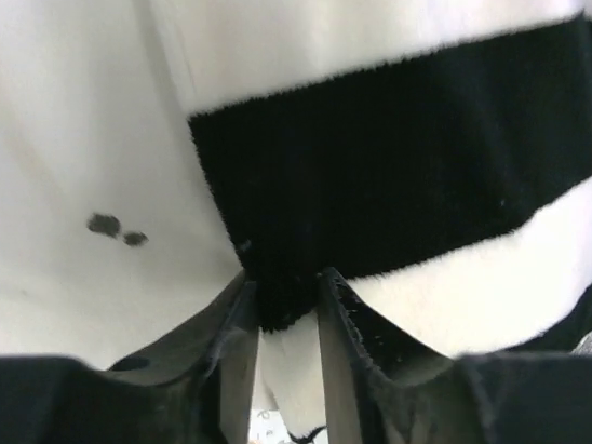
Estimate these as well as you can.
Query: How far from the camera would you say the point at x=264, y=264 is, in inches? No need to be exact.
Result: About 6 inches.
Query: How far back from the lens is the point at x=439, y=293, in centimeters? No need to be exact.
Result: About 17 centimeters.
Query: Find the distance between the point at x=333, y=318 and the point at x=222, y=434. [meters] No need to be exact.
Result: About 0.04 meters.
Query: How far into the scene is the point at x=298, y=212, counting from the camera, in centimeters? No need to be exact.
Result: About 15 centimeters.
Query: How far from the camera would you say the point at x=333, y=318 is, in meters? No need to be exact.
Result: About 0.11 meters.
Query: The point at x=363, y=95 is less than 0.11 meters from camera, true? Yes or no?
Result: No.
